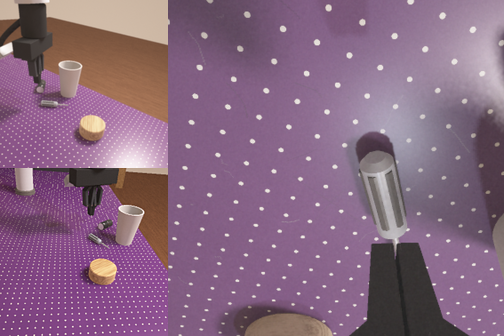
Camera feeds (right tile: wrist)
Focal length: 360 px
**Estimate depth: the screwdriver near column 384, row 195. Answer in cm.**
approximately 16.1 cm

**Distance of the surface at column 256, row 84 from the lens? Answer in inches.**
approximately 5.8 in

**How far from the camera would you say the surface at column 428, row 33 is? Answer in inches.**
approximately 5.3 in

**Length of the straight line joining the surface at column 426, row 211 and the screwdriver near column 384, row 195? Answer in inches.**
approximately 1.5 in

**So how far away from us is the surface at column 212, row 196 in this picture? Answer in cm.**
approximately 18.5 cm

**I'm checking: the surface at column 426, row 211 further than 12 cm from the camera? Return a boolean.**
true

